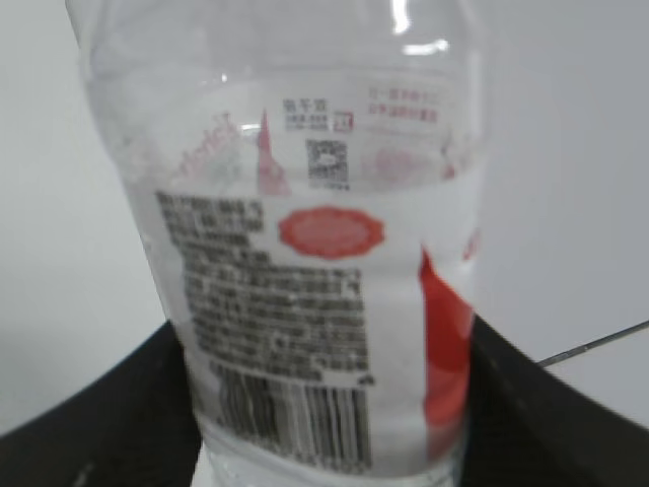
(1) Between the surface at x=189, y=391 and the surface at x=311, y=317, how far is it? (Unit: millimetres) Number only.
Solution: 39
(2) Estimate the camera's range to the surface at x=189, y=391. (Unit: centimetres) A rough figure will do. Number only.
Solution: 10
